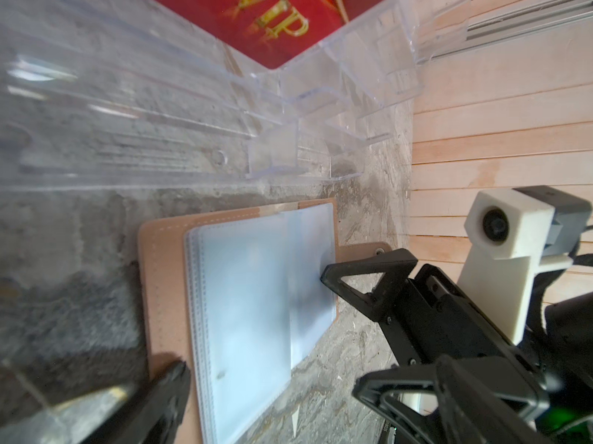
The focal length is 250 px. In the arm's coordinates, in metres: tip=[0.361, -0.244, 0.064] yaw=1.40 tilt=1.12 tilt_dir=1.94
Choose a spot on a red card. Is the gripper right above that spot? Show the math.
Red card: pixel (271, 30)
Spot straight below the gripper: (230, 343)
Offset right in the image ≈ -0.019 m, ignoring height (the point only appears right of the landing spot because of the viewpoint)
Offset up in the image ≈ 0.111 m
Image right, in the arm's axes = (cos(yaw), sin(yaw)) = (cos(1.40), sin(1.40)) = (0.170, 0.985)
Image up, in the arm's axes = (-sin(yaw), cos(yaw)) = (-0.985, 0.170)
Move = offset right × image right + offset up × image up = -0.019 × (0.170, 0.985) + 0.111 × (-0.985, 0.170) = (-0.113, 0.000) m
Target = tip + move = (0.361, -0.244) + (-0.113, 0.000) = (0.248, -0.244) m
Length of the move = √((-0.113)² + 0.000²) = 0.113 m
Lined up (within 0.02 m)? 0.113 ≥ 0.02, so no
